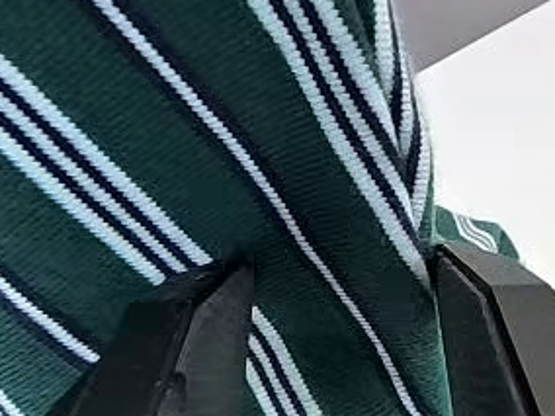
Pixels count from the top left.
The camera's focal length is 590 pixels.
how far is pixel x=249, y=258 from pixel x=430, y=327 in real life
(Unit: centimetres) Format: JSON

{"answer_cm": 3.4}

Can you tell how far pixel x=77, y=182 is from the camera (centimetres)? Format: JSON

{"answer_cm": 10.0}

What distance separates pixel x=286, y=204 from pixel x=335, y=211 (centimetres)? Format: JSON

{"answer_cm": 0.8}

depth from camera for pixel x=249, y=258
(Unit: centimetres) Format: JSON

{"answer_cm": 10.3}

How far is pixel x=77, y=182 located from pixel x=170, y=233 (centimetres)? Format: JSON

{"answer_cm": 1.7}

